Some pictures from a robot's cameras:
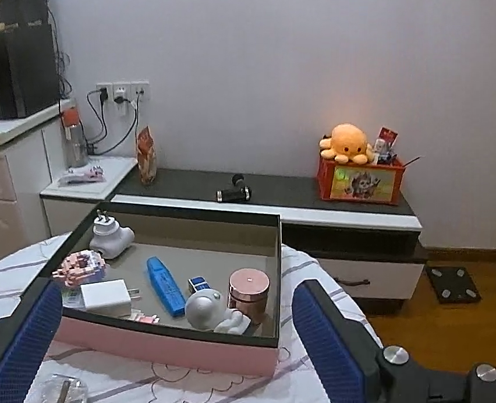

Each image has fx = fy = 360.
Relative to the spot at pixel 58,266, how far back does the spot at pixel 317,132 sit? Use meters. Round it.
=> 1.1 m
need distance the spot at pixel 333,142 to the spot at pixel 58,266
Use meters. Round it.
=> 1.1 m
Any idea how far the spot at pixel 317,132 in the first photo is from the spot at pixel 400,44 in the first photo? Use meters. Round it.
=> 0.5 m
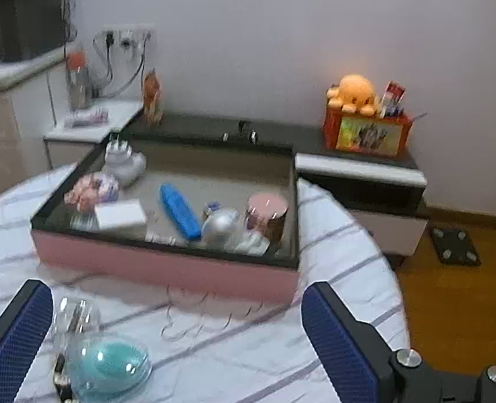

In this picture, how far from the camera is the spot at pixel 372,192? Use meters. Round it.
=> 1.3 m
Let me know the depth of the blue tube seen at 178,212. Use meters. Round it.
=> 0.4 m
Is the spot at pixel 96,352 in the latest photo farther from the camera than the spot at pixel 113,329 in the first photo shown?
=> no
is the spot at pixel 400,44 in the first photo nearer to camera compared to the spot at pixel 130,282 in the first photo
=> no
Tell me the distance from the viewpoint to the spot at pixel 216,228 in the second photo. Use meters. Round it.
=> 0.4 m
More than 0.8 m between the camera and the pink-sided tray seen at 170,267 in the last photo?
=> no
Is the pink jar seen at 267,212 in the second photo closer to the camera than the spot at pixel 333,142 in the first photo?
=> yes
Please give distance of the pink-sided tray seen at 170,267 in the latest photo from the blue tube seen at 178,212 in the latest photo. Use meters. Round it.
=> 0.1 m
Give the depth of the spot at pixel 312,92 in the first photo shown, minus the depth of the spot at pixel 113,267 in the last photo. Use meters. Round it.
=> 1.1 m
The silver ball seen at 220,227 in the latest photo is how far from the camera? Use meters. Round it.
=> 0.4 m
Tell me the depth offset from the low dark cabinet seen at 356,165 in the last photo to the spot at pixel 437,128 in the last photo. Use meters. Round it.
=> 0.2 m
